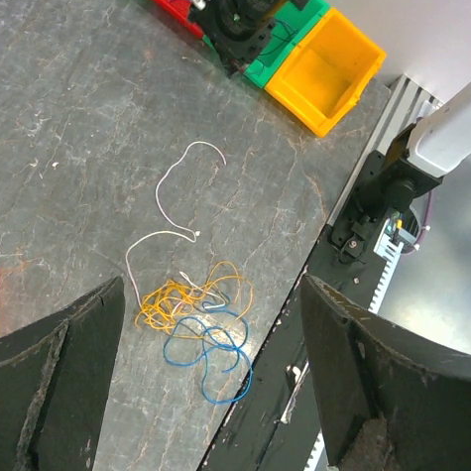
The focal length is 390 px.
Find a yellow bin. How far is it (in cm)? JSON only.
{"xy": [325, 73], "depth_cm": 68.1}
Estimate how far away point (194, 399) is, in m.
0.458
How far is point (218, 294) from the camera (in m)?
0.506
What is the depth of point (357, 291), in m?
0.564
